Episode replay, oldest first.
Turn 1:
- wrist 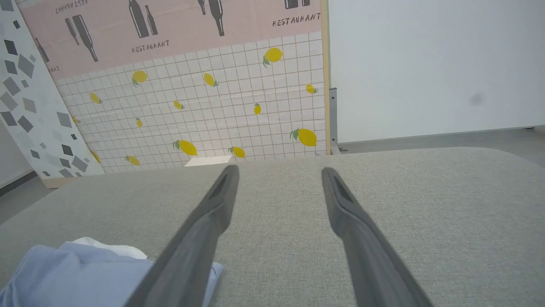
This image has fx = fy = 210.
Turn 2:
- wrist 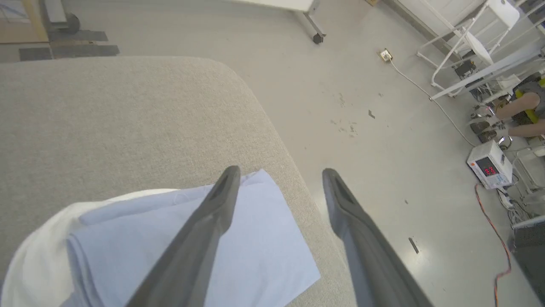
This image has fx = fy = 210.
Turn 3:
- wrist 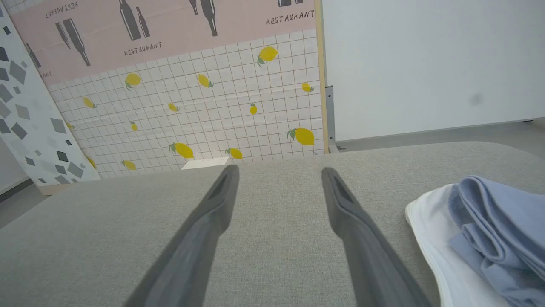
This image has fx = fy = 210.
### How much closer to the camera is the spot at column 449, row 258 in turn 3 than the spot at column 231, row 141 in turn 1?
29.1 inches.

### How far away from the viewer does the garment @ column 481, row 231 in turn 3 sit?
6.9 inches.

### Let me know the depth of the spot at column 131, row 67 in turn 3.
31.8 inches.

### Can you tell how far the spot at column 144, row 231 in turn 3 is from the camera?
11.4 inches.

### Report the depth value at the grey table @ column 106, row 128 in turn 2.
9.5 inches.

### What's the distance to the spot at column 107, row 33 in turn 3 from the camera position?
29.8 inches.

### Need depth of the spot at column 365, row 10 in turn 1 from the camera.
31.1 inches.

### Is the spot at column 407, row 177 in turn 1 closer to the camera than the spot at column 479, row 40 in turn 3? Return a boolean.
True

